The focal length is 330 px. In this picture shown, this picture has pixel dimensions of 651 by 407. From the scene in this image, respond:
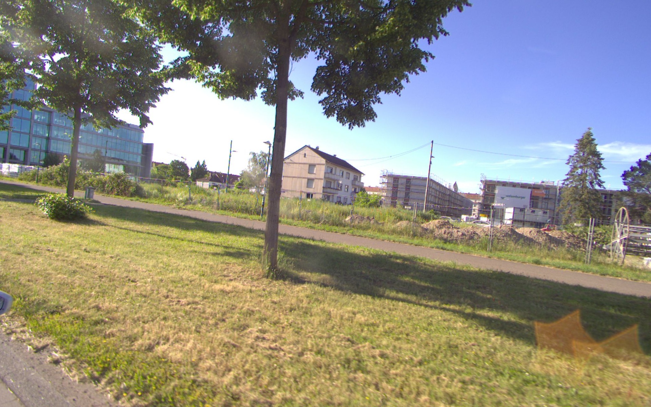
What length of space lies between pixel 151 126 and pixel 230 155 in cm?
3754

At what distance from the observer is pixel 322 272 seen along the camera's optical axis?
7965 mm

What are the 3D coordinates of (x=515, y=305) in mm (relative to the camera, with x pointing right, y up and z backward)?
(3594, -1701, -6367)

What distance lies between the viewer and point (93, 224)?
12247 mm

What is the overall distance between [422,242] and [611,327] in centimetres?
1034

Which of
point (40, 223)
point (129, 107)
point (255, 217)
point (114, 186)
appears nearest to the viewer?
point (40, 223)

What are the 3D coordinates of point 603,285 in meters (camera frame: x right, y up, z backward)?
(8.11, -2.04, -9.82)

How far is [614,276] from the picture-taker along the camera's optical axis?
37.4 feet

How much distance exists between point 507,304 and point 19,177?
205 feet

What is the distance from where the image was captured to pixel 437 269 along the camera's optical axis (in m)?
9.17

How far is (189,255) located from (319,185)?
191 feet

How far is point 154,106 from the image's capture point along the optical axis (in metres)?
12.5

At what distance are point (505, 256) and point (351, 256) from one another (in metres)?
7.26

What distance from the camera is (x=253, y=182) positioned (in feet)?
245

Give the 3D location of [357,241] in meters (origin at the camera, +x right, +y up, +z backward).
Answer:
(1.33, -1.23, -14.54)

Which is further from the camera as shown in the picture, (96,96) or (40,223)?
(96,96)

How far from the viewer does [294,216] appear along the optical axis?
2083 cm

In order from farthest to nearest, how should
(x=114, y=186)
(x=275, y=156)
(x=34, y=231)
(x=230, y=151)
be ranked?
(x=230, y=151) → (x=114, y=186) → (x=34, y=231) → (x=275, y=156)

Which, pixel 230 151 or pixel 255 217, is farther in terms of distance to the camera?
pixel 230 151

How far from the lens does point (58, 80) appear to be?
12.1 m

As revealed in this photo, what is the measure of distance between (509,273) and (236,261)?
24.3 ft

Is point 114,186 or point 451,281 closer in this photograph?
point 451,281

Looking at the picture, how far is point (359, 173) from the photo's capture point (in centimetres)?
7891
